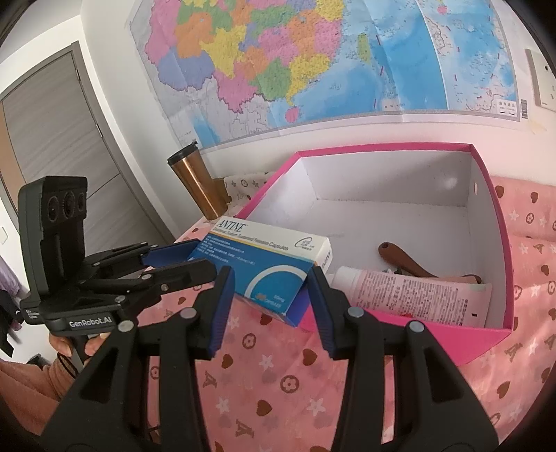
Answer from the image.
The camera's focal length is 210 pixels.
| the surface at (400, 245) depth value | 24.6 centimeters |
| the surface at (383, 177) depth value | 29.3 centimeters |
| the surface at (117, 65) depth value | 60.7 centimeters |
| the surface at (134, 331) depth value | 6.0 centimeters |
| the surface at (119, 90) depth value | 74.5 centimeters |
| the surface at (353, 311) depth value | 7.5 centimeters |
